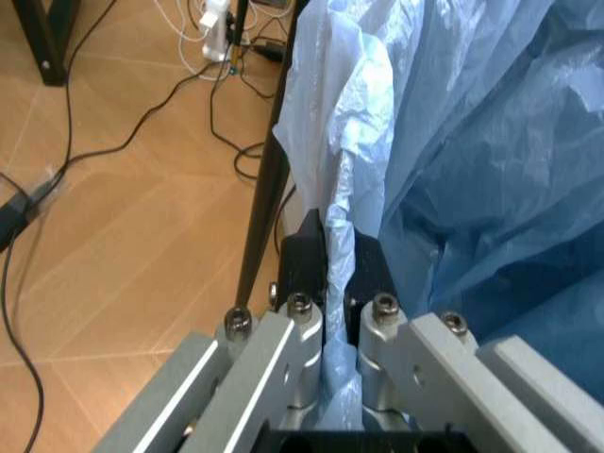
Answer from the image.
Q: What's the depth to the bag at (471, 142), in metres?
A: 0.181 metres.
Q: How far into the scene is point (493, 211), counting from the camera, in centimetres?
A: 18.6 centimetres.
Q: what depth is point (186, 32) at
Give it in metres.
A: 1.212 metres.
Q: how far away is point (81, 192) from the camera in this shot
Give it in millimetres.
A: 822 millimetres.
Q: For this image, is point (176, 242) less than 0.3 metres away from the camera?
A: No.
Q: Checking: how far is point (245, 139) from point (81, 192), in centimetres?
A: 48.8 centimetres.
